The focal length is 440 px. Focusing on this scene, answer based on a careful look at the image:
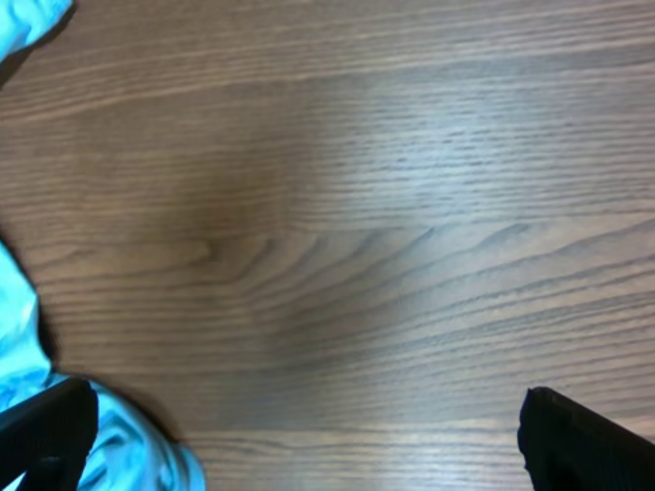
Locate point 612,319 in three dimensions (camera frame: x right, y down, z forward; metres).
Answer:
(0.164, 0.043, 0.260)

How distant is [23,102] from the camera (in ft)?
0.85

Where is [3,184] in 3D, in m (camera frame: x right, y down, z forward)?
(-0.202, -0.038, 0.267)

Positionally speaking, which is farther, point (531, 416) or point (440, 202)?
point (440, 202)

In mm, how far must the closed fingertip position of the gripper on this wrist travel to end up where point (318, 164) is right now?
181

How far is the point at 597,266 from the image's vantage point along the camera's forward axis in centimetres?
25.7

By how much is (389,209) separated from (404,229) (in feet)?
0.05

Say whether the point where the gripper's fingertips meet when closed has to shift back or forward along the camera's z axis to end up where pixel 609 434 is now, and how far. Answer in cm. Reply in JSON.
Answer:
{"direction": "back", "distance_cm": 2.3}

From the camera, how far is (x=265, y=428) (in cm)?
27.9

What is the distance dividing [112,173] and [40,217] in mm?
56

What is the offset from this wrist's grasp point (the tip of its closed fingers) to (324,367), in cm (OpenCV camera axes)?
(0.2, 4.1, 17.7)

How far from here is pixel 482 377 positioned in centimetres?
26.8

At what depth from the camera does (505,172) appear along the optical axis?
0.828ft

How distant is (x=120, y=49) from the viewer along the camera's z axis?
0.831ft

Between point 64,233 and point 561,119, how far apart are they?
300 millimetres

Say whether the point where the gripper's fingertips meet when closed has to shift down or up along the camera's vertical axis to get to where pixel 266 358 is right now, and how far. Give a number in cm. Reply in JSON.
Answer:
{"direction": "down", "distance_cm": 3.6}

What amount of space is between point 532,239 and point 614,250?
1.81 inches

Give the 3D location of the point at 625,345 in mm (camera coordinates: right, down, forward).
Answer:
(173, 58, 262)

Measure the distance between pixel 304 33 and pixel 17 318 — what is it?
24.3 centimetres

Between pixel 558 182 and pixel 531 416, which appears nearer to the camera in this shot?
pixel 531 416

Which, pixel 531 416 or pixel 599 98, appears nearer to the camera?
pixel 531 416

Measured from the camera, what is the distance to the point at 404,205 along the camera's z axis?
0.26m

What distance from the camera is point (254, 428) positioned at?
0.917ft

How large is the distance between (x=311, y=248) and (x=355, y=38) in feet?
0.40

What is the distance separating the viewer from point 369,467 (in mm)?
279
